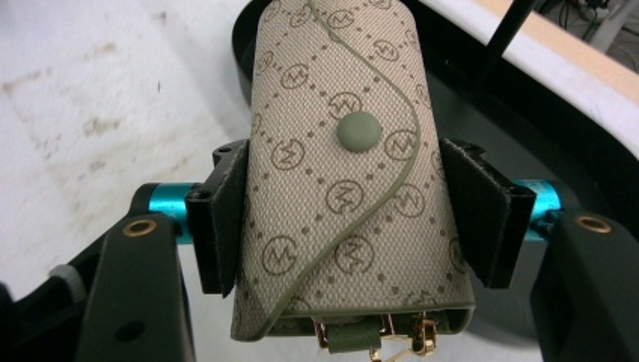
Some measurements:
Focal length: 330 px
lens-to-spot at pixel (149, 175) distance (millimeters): 195
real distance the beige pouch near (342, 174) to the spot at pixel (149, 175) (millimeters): 152
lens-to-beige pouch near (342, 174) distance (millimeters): 88
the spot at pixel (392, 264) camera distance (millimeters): 80
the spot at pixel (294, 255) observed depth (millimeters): 82
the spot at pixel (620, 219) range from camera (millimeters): 198
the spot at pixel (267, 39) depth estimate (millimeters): 119
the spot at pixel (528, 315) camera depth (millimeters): 165
